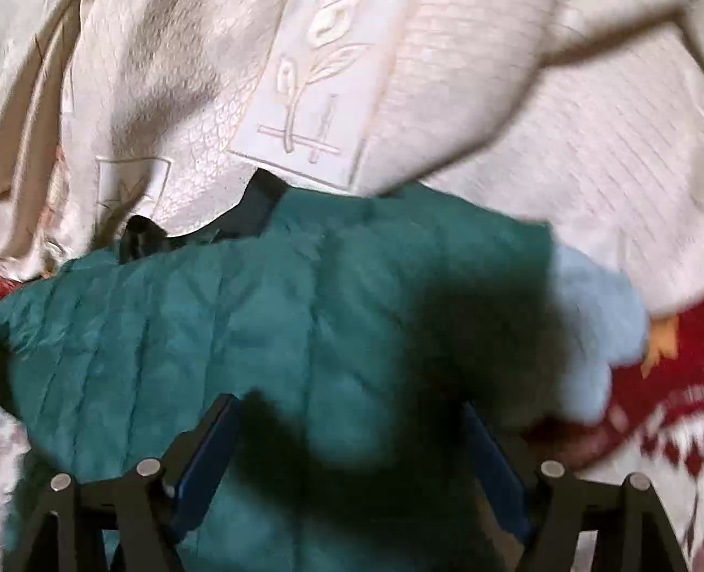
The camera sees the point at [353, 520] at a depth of 3.5in.
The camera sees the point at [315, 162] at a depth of 9.0in.
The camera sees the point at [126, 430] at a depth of 4.3in.
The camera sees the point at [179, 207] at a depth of 10.0in.
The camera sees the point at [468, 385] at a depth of 4.5in.
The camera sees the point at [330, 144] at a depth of 8.8in.
